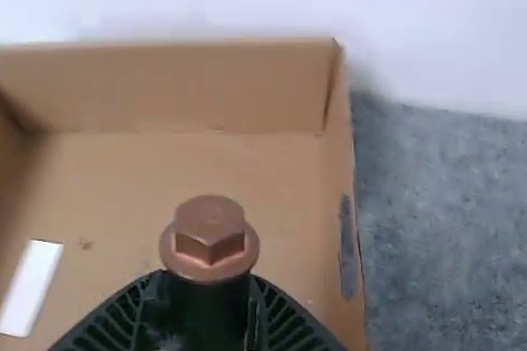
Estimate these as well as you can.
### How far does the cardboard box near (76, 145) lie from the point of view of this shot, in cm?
30.7 cm

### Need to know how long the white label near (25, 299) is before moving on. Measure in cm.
5.1 cm

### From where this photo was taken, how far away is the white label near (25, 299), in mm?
257 mm

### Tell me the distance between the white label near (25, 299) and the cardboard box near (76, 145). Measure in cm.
9.9 cm

